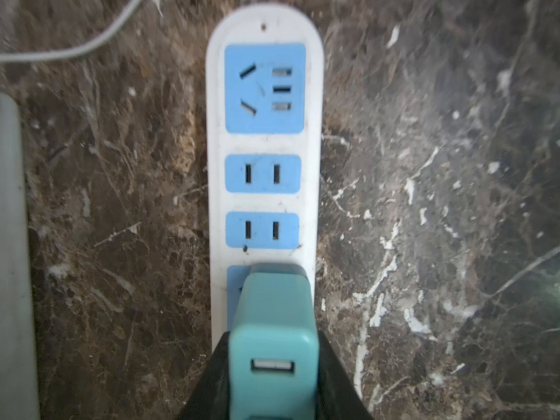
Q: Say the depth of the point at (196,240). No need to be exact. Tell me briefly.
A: Depth: 0.14 metres.
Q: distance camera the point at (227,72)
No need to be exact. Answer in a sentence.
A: It's roughly 0.10 metres from the lens.
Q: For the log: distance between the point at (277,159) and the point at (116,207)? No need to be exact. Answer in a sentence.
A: That's roughly 0.10 metres.
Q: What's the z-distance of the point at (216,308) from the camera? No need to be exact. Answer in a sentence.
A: It's 0.11 metres away.
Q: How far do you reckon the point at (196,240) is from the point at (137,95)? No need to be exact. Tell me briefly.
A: Roughly 0.08 metres.
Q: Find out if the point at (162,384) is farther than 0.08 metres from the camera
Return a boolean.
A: true
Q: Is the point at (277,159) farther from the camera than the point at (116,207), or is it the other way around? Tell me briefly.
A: Farther: the point at (116,207)
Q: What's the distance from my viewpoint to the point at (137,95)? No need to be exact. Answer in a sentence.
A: The point at (137,95) sits about 0.13 metres away.
